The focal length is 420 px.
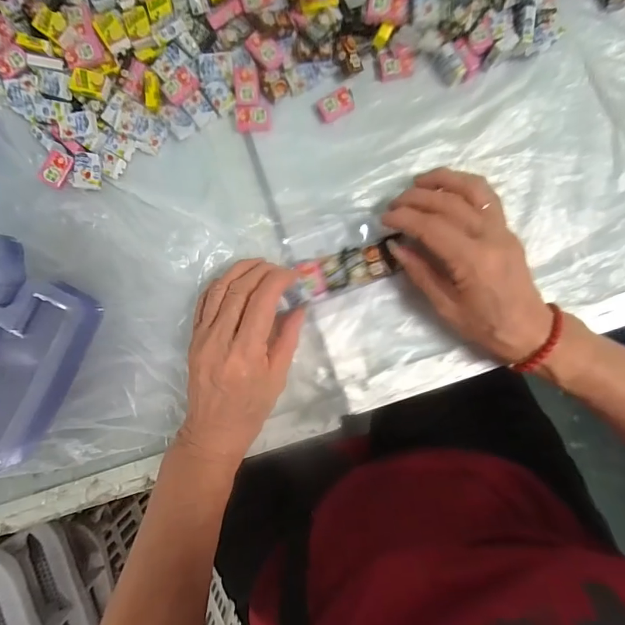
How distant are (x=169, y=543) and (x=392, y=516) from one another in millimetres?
169

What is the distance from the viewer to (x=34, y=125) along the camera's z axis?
0.322 meters

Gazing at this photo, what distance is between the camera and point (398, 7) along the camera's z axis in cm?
28.2

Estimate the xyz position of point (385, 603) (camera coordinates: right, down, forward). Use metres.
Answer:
(0.046, 0.182, 0.261)

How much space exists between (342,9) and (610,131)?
21.9 centimetres

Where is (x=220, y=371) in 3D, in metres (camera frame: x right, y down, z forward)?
(-0.058, 0.037, 0.264)

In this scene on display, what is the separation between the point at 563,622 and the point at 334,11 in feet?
1.252

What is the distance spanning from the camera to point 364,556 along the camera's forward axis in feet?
1.021

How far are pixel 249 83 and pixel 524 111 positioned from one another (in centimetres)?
20.9

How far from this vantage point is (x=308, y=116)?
1.049 feet

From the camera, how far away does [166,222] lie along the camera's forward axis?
32.4 cm

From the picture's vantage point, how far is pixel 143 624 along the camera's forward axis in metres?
0.240

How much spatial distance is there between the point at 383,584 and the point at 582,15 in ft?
1.438

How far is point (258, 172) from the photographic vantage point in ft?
1.066

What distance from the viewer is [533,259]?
32.0 cm

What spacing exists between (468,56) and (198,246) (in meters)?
0.243

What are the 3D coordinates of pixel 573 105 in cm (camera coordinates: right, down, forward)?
(19.9, -15.8, 31.9)

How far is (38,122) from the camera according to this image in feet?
1.055
